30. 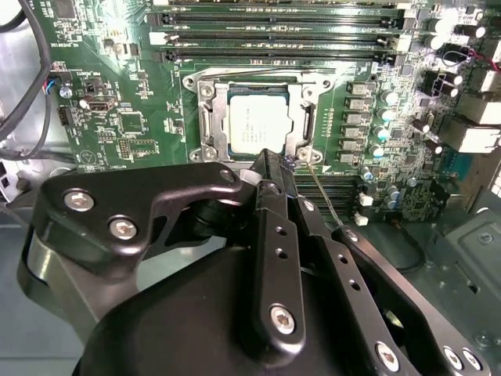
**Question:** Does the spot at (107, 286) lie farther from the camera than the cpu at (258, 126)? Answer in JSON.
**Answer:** {"estimate": false}

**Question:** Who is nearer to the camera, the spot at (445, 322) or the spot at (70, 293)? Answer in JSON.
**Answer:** {"estimate": "spot at (70, 293)"}

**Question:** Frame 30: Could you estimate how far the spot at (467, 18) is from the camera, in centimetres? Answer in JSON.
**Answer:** {"estimate_cm": 19.2}

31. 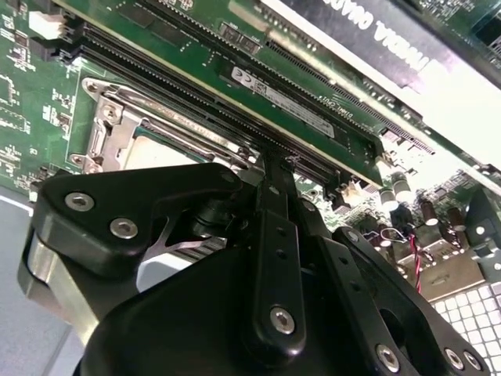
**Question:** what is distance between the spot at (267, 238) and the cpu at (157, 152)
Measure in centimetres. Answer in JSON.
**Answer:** {"estimate_cm": 9.7}

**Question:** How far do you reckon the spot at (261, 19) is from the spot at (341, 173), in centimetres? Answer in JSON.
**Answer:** {"estimate_cm": 11.4}

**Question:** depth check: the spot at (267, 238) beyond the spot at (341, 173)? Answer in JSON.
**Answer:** {"estimate": false}

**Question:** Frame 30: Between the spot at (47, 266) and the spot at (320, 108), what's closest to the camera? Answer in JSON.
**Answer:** {"estimate": "spot at (47, 266)"}

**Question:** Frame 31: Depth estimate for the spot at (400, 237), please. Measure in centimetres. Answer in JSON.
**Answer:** {"estimate_cm": 16.7}

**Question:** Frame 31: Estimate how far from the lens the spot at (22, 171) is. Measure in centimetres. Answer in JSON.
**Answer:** {"estimate_cm": 19.8}

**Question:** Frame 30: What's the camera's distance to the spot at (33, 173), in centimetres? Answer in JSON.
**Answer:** {"estimate_cm": 26.8}

